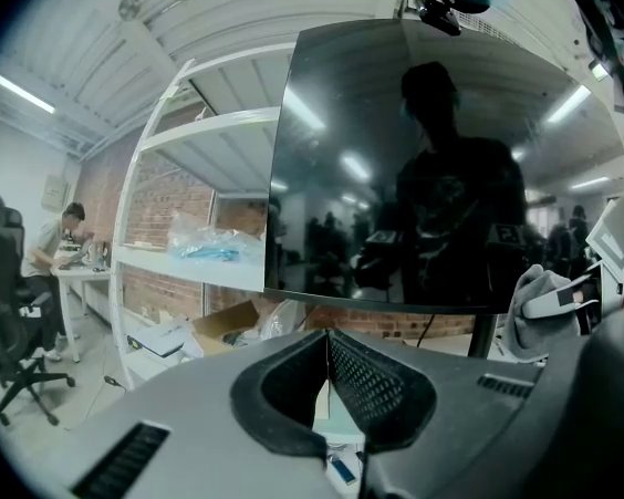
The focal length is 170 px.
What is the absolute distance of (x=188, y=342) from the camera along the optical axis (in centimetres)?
50.6

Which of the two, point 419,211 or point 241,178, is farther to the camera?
point 241,178

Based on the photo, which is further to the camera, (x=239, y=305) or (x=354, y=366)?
(x=239, y=305)

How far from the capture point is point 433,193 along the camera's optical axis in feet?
0.654

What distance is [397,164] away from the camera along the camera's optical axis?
21.5 centimetres

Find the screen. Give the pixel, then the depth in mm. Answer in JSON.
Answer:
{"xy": [438, 168], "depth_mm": 194}

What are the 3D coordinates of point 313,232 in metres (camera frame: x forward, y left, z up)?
(0.260, -0.002, 0.026)

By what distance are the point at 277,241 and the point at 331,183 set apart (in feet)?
0.431

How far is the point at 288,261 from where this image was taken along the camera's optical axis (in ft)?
0.901

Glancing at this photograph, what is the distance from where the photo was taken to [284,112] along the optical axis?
27.5 centimetres

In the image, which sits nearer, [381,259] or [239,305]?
[381,259]

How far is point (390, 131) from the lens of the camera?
0.708ft

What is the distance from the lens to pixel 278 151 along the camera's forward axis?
280mm

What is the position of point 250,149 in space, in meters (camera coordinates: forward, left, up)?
(0.567, 0.240, 0.379)

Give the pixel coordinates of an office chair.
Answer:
(7,323)

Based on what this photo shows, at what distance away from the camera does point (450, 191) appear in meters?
0.189

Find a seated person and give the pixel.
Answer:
(56, 239)

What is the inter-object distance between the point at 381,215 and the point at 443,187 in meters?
0.105

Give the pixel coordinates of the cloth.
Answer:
[524,332]

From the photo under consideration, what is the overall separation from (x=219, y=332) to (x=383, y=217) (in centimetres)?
61.2

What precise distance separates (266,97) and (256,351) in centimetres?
108.6
